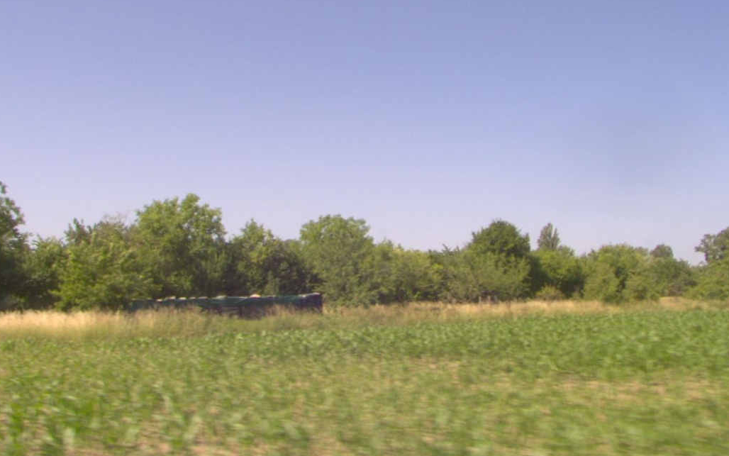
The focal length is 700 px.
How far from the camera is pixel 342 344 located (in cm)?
2470

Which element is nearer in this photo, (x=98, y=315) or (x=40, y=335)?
(x=40, y=335)

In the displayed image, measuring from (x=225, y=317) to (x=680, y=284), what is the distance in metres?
51.1

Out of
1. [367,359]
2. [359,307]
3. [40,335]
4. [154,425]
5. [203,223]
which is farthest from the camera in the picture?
[203,223]

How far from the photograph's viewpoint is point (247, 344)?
2312cm

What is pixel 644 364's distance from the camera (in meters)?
17.7

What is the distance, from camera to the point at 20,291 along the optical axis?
148ft

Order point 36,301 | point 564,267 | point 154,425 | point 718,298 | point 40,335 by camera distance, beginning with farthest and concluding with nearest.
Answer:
point 564,267, point 718,298, point 36,301, point 40,335, point 154,425

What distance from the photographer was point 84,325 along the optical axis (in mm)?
27827

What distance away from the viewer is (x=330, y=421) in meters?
9.27

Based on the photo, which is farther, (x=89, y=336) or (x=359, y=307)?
(x=359, y=307)

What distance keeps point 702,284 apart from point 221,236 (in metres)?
48.1

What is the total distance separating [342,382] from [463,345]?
11.3 metres

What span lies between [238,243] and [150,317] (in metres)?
28.5

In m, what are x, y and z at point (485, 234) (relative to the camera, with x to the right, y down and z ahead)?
(12.93, 0.76, 76.37)

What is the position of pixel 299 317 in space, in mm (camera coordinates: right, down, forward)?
(-3249, 4235, 33899)

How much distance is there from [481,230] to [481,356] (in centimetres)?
5781

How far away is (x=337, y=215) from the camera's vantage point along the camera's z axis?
6633 cm

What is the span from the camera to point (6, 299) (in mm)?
44459

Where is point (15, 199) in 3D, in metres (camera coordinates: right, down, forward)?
(-26.26, -2.05, 51.29)

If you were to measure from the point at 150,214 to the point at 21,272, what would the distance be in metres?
10.4

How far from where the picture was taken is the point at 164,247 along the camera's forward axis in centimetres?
5226

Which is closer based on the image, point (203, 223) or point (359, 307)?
point (359, 307)
